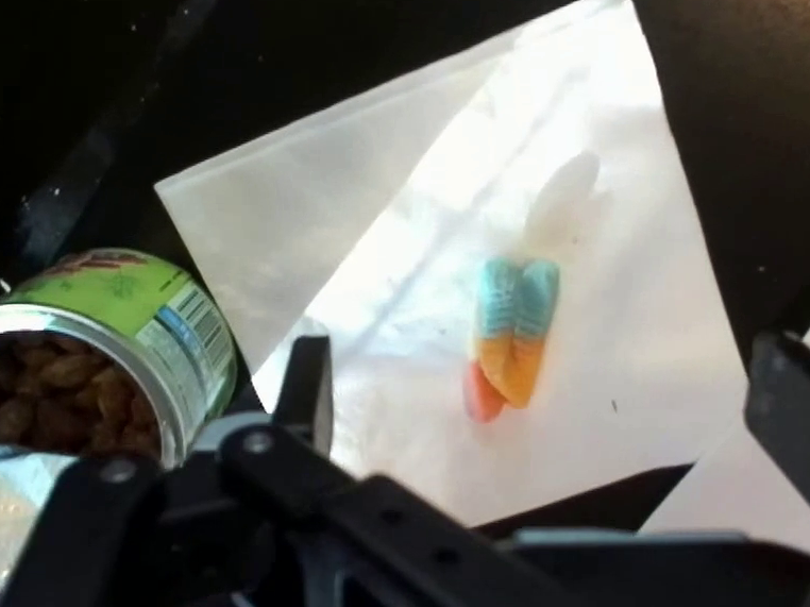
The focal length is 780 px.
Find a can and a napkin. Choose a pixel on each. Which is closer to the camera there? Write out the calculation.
Can: pixel (176, 329), depth ≈ 25.2 cm
Napkin: pixel (628, 329), depth ≈ 27.8 cm
Comparison: 25.2 < 27.8
Closer to the camera: can
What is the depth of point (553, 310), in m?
0.278
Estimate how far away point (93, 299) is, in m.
0.236
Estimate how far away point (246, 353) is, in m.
0.291
